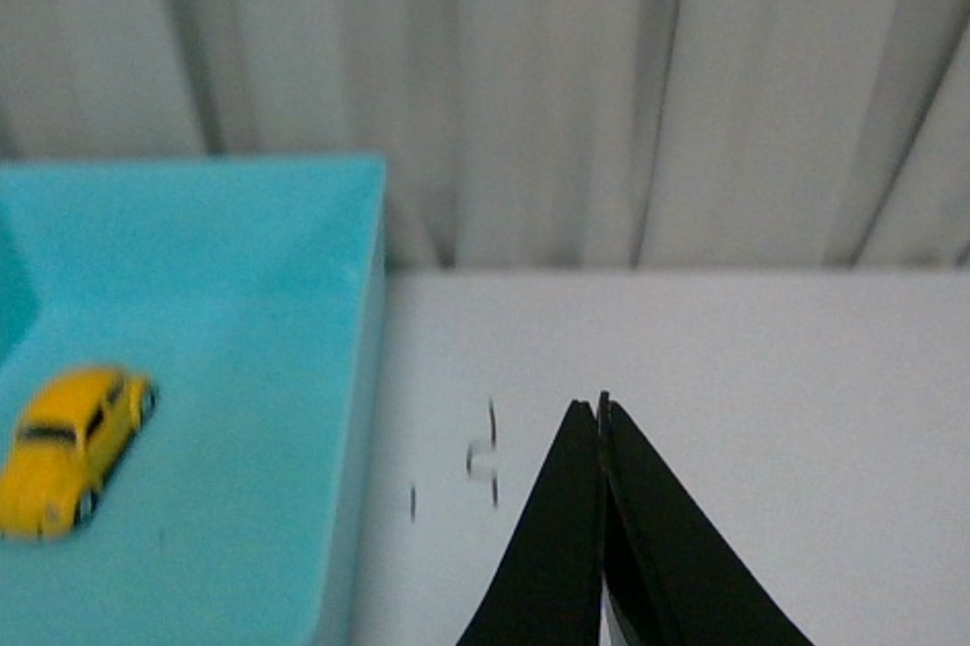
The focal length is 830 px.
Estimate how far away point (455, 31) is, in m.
0.48
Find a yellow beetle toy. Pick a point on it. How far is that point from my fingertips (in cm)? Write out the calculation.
Where the fingertips would meet: at (577, 406), depth ~ 10.2 cm
Yellow beetle toy: at (69, 450), depth ~ 39.0 cm
Forward = object depth - fingertip depth = 39.0 - 10.2 = 28.8 cm
Right of the fingertips ~ -21.7 cm
Down from the fingertips ~ 8.3 cm
Total distance = sqrt(forward**2 + right**2 + down**2) = sqrt(28.8**2 + (-21.7)**2 + 8.3**2) = 37.0 cm
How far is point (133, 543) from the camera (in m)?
0.38
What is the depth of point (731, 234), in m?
0.56
